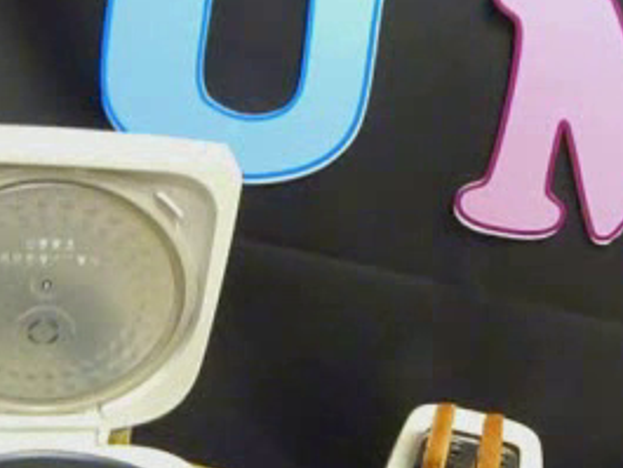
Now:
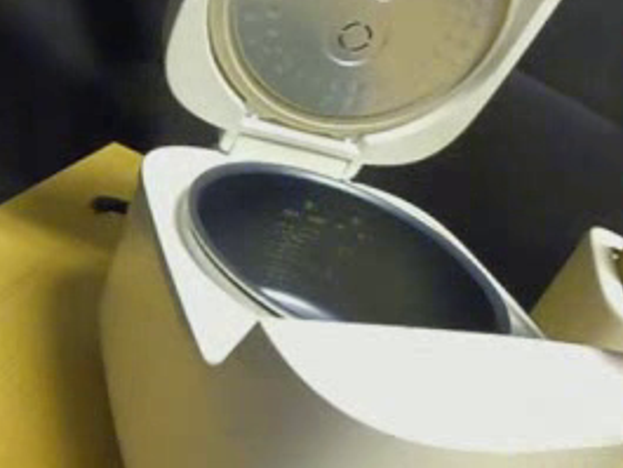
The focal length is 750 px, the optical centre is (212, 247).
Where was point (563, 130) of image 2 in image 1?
[393, 301]
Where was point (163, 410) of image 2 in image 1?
out of view
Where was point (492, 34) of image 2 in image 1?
[179, 289]
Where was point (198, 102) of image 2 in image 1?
out of view
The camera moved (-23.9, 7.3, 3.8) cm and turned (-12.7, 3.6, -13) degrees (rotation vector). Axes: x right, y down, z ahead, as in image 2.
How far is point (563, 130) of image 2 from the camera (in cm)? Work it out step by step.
In image 1: (393, 301)
Lens distortion: too large to triangulate
Estimated depth ≈ 72.0 cm
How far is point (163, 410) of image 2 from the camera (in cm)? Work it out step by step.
In image 1: out of view, so can't triangulate
Estimated depth ≈ 33.5 cm
